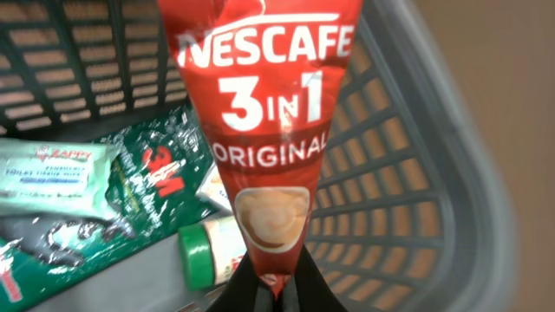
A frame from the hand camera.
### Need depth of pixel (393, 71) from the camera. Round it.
Roughly 22 cm.

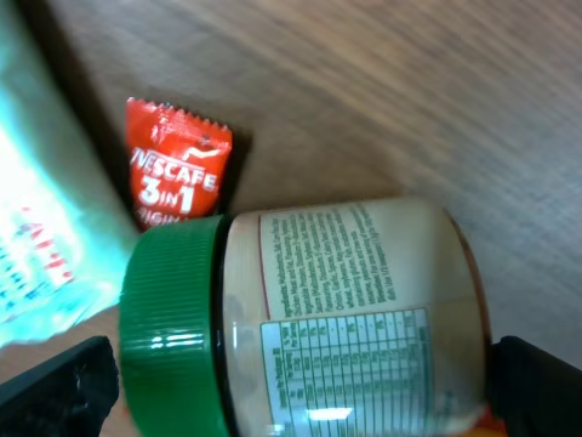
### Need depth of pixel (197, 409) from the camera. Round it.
Roughly 9 cm.

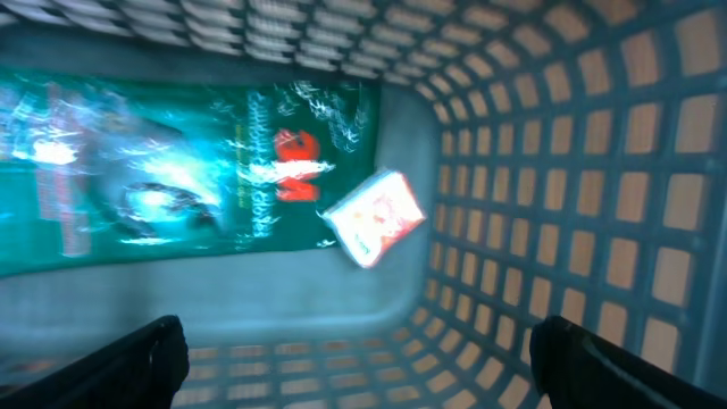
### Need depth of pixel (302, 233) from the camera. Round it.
Roughly 31 cm.

